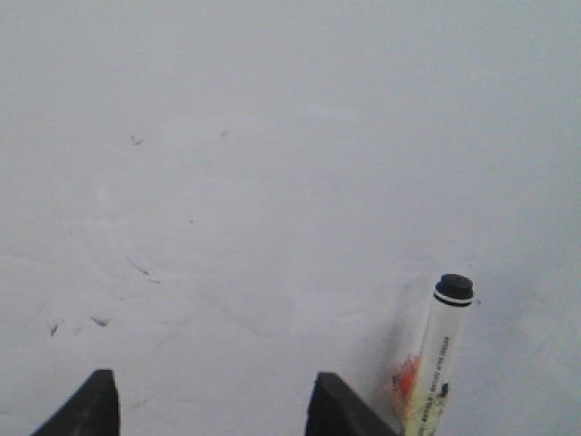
Question: fingertips—the white marker at x=425, y=403 distance in cm? No need to be exact.
Answer: 17

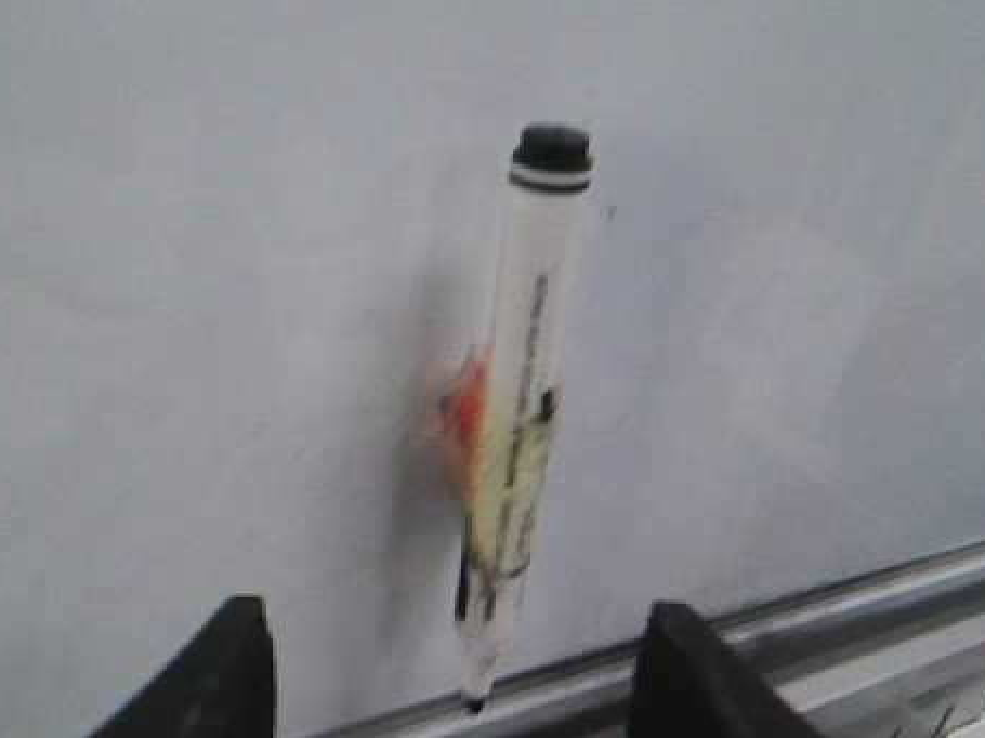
Question: fingertips—the white marker at x=550, y=165 distance in cm? No need to be exact.
Answer: 10

